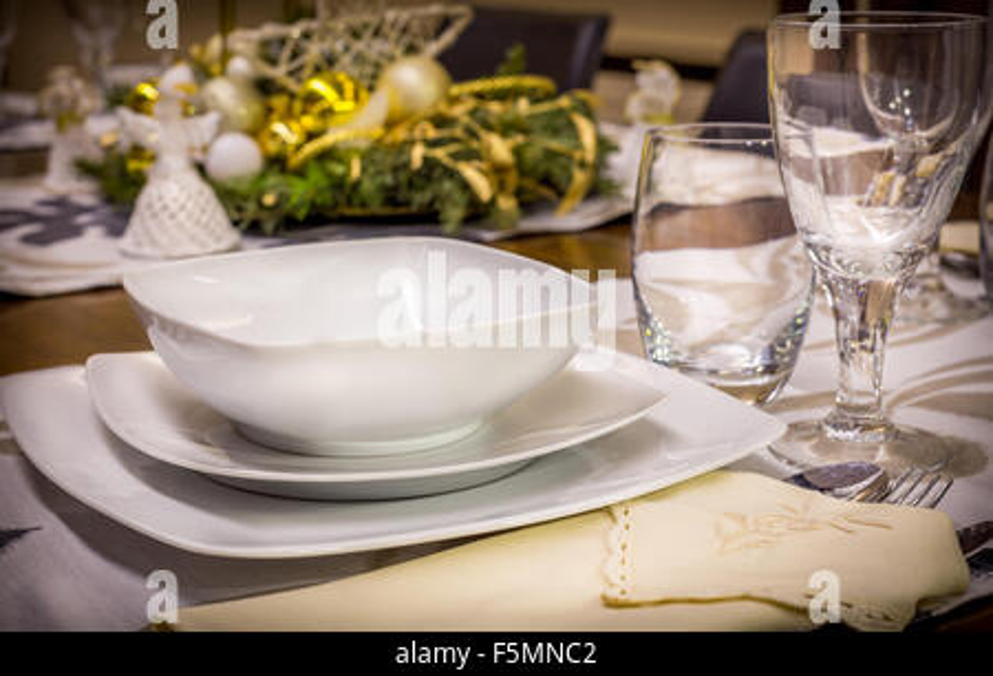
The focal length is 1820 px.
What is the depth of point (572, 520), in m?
0.620
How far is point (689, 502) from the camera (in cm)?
63.1
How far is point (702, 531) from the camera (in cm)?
61.1
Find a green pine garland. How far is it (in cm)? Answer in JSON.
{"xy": [398, 173], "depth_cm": 114.8}
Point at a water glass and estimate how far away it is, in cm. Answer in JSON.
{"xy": [718, 259], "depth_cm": 76.8}
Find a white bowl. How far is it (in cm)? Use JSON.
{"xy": [362, 336], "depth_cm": 60.5}
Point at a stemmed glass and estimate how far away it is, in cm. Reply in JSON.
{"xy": [870, 193], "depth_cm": 70.0}
